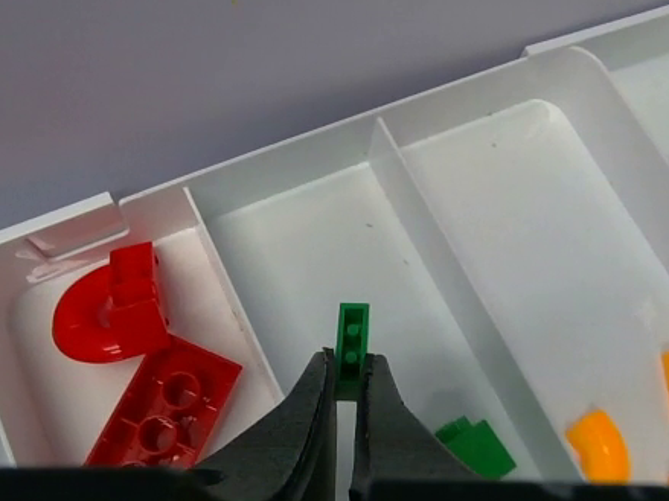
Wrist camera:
**Question:** Distance, the thin dark green lego at pixel (352, 340) to the spot at (541, 379) in cm? Answer in JSON.
**Answer:** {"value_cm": 12.3}

**Question:** How far from the spot at (51, 98) is the white tray at pixel (424, 223) in cm? Answer in JSON.
**Answer:** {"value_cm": 13.5}

**Question:** What depth would a depth sensor at the camera report for the thin dark green lego at pixel (352, 340) in cm? Answer in JSON.
**Answer:** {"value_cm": 14.8}

**Question:** Would the white tray at pixel (424, 223) be farther from the viewpoint than the spot at (512, 156)? Answer in JSON.
**Answer:** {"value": false}

**Question:** Let me know the depth of the spot at (541, 379). [cm] Answer in JSON.
**Answer:** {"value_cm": 23.6}

**Question:** Along the viewing direction, how far away is the spot at (92, 299) in cm? Answer in JSON.
**Answer:** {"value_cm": 21.7}

**Question:** How far is the spot at (51, 98) from me, looking through this camera in cm? Answer in JSON.
**Answer:** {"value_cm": 17.6}

